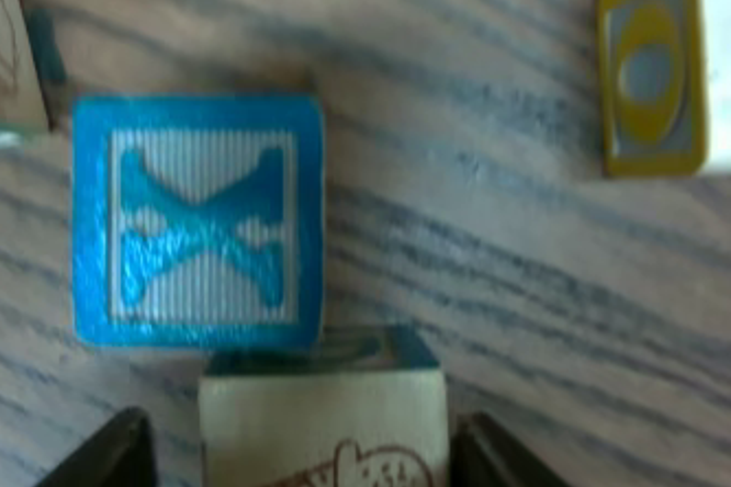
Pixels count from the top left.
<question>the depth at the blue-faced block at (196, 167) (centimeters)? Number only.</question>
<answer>8.3</answer>
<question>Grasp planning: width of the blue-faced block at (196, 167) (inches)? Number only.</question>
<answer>1.1</answer>
